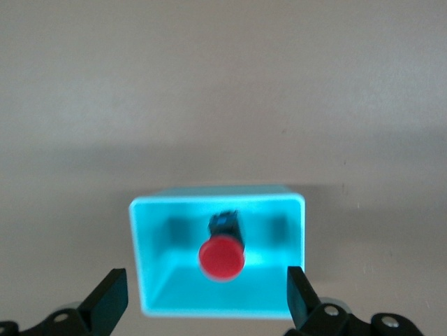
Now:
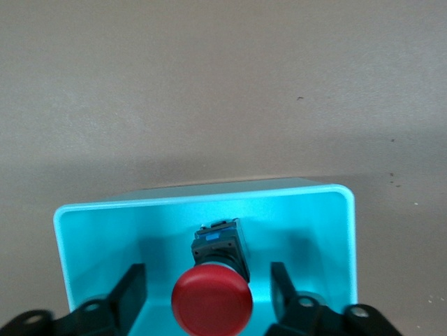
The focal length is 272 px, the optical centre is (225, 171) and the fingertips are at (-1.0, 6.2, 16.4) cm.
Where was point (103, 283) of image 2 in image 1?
[152, 248]
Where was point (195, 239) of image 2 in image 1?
[210, 223]
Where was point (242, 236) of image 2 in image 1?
[240, 221]
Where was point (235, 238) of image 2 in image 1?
[235, 223]
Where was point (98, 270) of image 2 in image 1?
[149, 240]
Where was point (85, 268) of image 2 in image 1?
[144, 239]
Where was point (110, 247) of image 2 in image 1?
[156, 225]
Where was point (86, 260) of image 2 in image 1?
[144, 234]
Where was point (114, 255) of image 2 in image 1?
[158, 230]
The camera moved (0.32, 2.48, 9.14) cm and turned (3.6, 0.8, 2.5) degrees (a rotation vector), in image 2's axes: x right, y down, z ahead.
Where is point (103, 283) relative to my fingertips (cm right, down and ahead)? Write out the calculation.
Same point in image 1: (152, 248)
Lens distortion: small
Without the rotation = (152, 248) rotated by (-3.6, -0.8, -2.5) degrees = (150, 270)
Parallax in x = 150 - 103 = 47 px
Pixels from centre = 150 - 225 = -75 px
Depth = (focal length × move right - pixels from centre × move ahead) / parallax = (272 × 0.32 - (-75) × 9.14) / 47 = (87.04 - (-685.5)) / 47 = 772.54 / 47 = 16.4 cm
Right of the camera = (x - centre x) × depth / focal length = (103 - 225) × 16.4 / 272 = -7.4 cm
Down from the camera = (y - centre y) × depth / focal length = (283 - 171) × 16.4 / 272 = 6.8 cm
Offset = (right, down, depth) - fingertips = (-7.4, 6.8, 16.4) - (-1.0, 6.2, 16.4) = (-6.4, 0.6, 0.0) cm
Would closing now pinch that exact spot? no
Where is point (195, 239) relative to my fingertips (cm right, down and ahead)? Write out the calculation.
Same point in image 1: (210, 223)
Lens distortion: small
Without the rotation = (210, 223) rotated by (-3.6, -0.8, -2.5) degrees = (209, 242)
Parallax in x = 209 - 195 = 14 px
Pixels from centre = 209 - 225 = -16 px
Depth = (focal length × move right - pixels from centre × move ahead) / parallax = (272 × 0.32 - (-16) × 9.14) / 14 = (87.04 - (-146.24)) / 14 = 233.28 / 14 = 16.7 cm
Right of the camera = (x - centre x) × depth / focal length = (195 - 225) × 16.7 / 272 = -1.8 cm
Down from the camera = (y - centre y) × depth / focal length = (239 - 171) × 16.7 / 272 = 4.2 cm
Offset = (right, down, depth) - fingertips = (-1.8, 4.2, 16.7) - (-1.0, 6.2, 16.4) = (-0.8, -2.0, 0.3) cm
Would closing now pinch that exact spot? no
